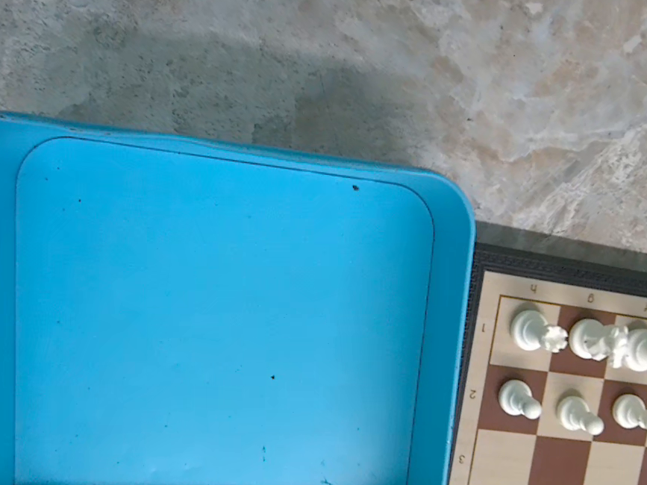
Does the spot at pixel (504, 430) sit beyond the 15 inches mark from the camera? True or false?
False
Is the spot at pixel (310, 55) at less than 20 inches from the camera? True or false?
True
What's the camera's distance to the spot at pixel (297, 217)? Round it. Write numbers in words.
Nine inches
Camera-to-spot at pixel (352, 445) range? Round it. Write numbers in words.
Nine inches
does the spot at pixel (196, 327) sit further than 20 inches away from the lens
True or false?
False
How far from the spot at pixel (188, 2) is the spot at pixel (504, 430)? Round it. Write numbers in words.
Nine inches
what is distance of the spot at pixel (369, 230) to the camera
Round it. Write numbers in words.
Ten inches
